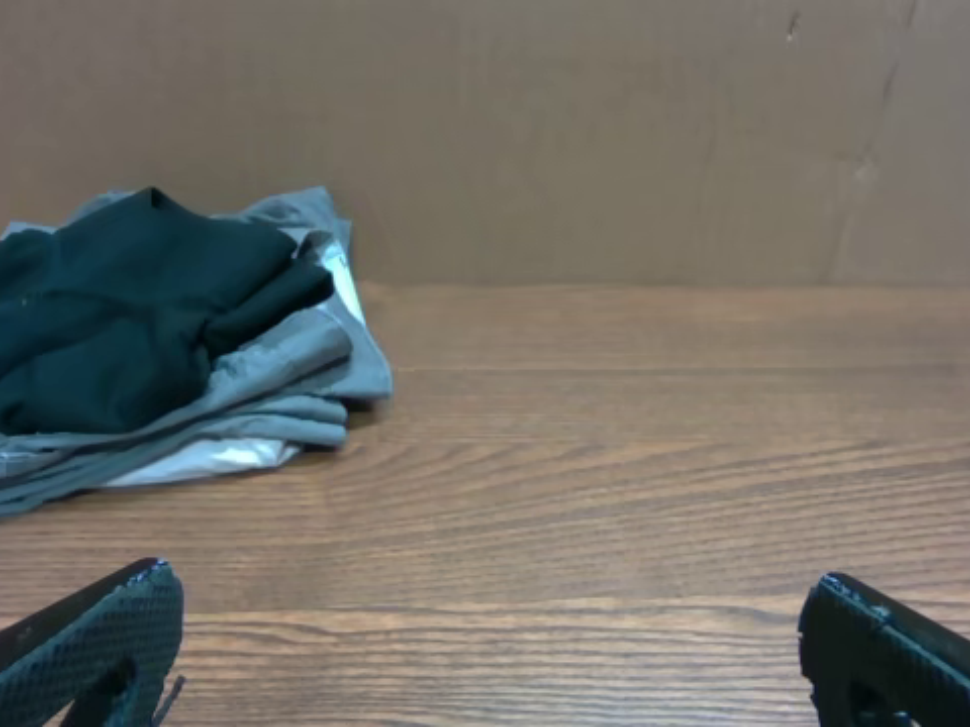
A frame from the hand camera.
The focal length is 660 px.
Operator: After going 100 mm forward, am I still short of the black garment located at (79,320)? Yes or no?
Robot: Yes
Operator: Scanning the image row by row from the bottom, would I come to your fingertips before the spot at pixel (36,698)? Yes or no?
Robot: No.
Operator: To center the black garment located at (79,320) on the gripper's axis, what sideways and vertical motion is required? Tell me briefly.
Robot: Shift 8.9 in to the left and 2.4 in down.
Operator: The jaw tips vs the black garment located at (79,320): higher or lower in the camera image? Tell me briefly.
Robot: In the camera image, the jaw tips appear lower than the black garment located at (79,320).
